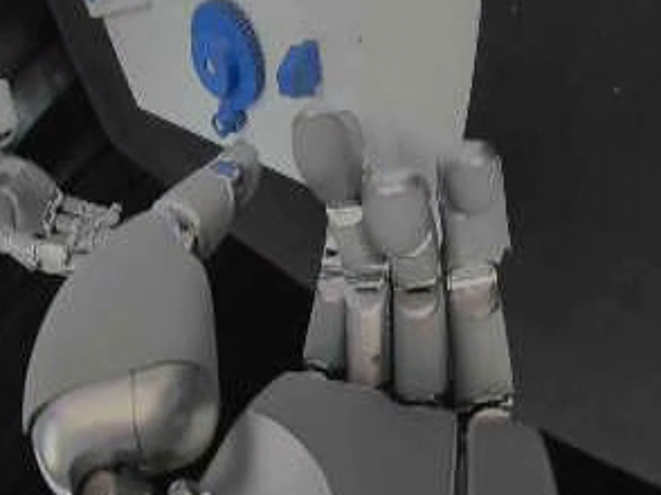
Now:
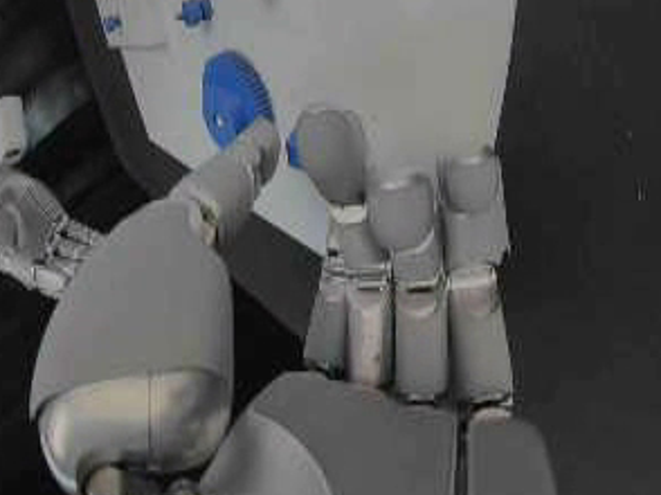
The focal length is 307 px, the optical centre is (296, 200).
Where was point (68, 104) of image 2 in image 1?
[49, 93]
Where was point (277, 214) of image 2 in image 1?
[274, 154]
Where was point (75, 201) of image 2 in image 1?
[68, 179]
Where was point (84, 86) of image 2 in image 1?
[64, 70]
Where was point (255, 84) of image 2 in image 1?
[243, 24]
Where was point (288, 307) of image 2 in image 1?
[287, 250]
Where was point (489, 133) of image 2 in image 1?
[472, 45]
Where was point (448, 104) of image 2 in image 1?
[431, 20]
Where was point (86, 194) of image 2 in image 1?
[79, 172]
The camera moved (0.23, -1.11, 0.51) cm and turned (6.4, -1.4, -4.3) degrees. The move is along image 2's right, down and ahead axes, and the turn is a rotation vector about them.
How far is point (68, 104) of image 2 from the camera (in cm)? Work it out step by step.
Match in image 1: (49, 93)
Lens distortion: too large to triangulate
Depth by eye ≈ 108.0 cm
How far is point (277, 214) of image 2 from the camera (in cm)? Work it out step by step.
Match in image 1: (274, 154)
Lens distortion: too large to triangulate
Depth by eye ≈ 22.5 cm
